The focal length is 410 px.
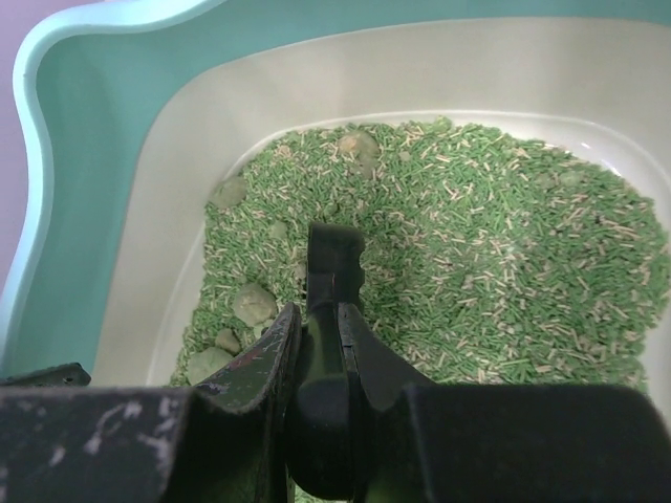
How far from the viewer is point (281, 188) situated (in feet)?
0.940

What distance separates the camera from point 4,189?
0.448 metres

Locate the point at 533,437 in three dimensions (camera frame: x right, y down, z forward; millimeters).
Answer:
(16, 14, 32)

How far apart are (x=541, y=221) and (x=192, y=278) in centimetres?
23.6

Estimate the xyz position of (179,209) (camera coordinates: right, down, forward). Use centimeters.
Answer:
(-10.8, -3.2, 28.6)

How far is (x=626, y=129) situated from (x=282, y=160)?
205mm

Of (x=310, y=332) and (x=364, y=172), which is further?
(x=364, y=172)

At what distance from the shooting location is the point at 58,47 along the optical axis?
0.538 ft

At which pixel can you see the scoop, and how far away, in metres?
(336, 263), 0.184 metres

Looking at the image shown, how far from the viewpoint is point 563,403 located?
3.4cm

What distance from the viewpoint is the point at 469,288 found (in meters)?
0.242

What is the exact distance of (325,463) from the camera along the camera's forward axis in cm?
7.7

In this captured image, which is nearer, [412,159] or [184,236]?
[412,159]

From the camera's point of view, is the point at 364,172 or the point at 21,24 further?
the point at 21,24

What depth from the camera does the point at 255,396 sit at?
69mm

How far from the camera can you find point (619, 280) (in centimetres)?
20.9

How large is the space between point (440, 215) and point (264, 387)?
202 millimetres

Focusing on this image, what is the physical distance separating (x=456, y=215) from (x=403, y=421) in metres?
0.224
